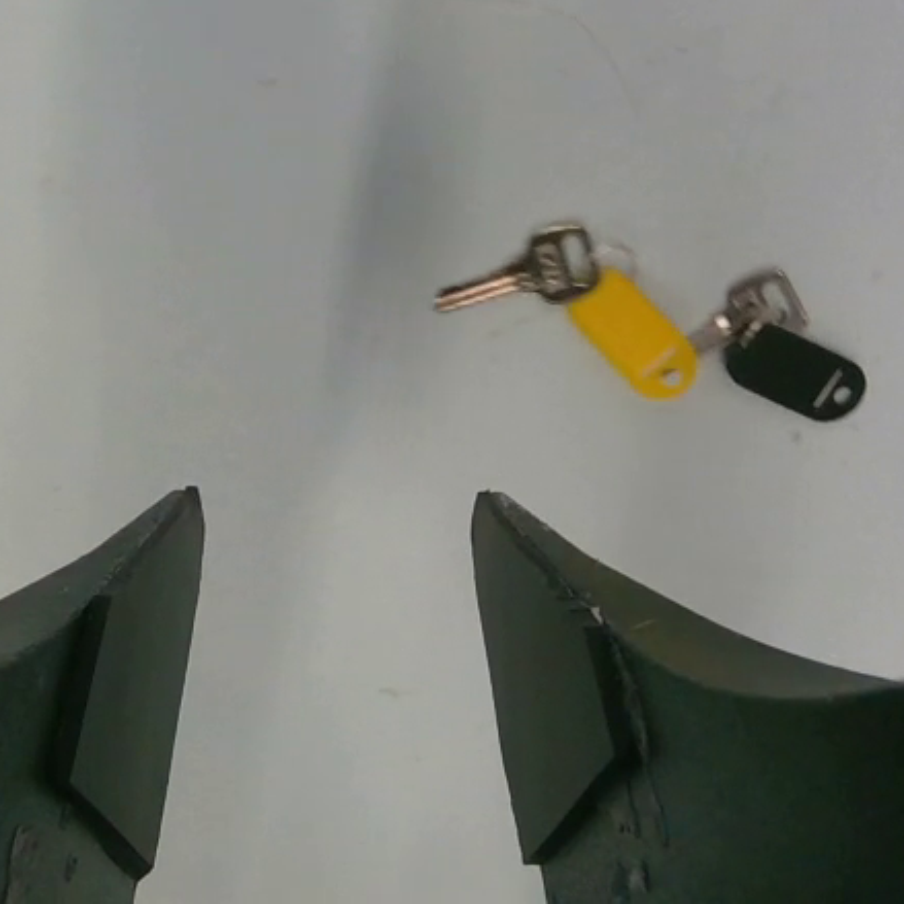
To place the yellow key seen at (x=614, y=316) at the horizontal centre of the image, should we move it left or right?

left

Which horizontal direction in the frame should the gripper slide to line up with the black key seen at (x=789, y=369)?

right

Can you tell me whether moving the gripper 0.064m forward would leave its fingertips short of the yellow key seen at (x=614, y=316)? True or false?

true

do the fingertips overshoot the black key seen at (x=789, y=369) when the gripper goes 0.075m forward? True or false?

false

